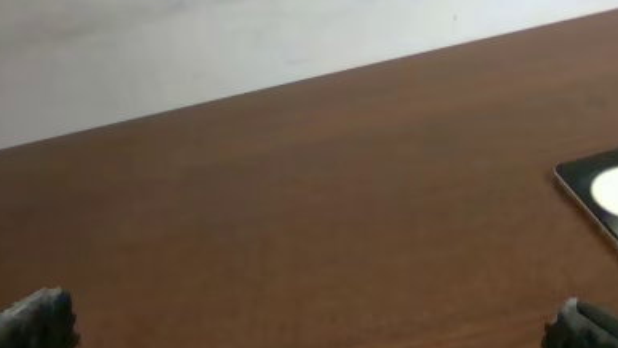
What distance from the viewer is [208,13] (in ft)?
1.907

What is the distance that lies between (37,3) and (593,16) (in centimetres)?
62.6

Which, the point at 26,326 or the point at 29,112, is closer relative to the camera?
the point at 26,326

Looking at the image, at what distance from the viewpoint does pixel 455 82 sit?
1.703 ft

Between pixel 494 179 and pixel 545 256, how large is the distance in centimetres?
8.4

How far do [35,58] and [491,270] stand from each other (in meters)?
0.564

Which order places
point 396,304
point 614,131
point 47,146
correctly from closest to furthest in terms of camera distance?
point 396,304, point 614,131, point 47,146

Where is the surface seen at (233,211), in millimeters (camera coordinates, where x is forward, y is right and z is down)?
(431, -61, 30)

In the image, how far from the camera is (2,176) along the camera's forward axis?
610 mm

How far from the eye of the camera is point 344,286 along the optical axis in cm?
33.2

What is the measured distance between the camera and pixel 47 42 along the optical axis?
0.603 metres

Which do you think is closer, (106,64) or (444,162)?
(444,162)

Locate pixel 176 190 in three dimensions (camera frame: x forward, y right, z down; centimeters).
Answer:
(48.1, -12.1, 1.5)

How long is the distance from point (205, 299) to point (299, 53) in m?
0.343

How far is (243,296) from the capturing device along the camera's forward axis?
348 mm

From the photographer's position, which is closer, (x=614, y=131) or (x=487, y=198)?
(x=487, y=198)

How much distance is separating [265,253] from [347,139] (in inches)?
5.96

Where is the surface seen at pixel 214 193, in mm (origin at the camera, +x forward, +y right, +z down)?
(460, -82, 17)

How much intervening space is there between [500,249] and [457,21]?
345mm

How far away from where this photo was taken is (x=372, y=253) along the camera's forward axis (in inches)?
13.74

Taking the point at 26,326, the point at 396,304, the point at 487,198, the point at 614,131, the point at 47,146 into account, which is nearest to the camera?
the point at 26,326

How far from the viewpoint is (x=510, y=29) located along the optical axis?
58.5 centimetres

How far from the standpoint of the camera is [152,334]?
1.118ft
